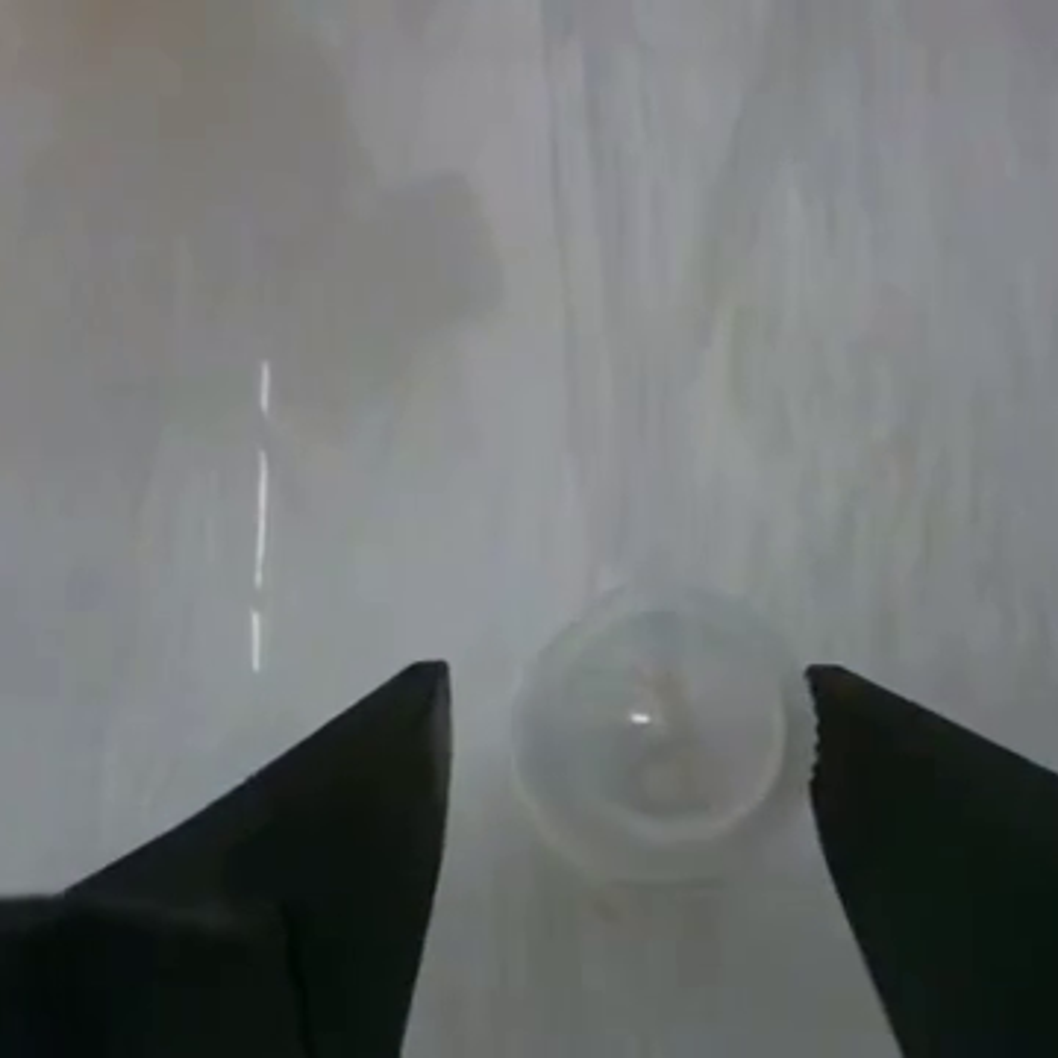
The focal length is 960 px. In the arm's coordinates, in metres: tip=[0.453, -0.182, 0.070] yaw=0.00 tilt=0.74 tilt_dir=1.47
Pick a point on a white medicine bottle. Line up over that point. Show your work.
White medicine bottle: at (653, 742)
Where the gripper would land: (565, 788)
Error right in the picture ~ 0.016 m
Error up in the picture ~ 0.009 m
Picture right, in the arm's axes = (cos(yaw), sin(yaw)) = (cos(0.00), sin(0.00)) = (1.000, 0.000)
Picture up, in the arm's axes = (-sin(yaw), cos(yaw)) = (0.000, 1.000)
Move = error right * picture right + error up * picture up = 0.016 * (1.000, 0.000) + 0.009 * (0.000, 1.000) = (0.016, 0.009) m
New position = tip + move = (0.453, -0.182) + (0.016, 0.009) = (0.469, -0.173) m
Distance to move = sqrt(0.016**2 + 0.009**2) = 0.018 m
Lined up before the move (within 0.02 m)? 0.018 < 0.02, so yes
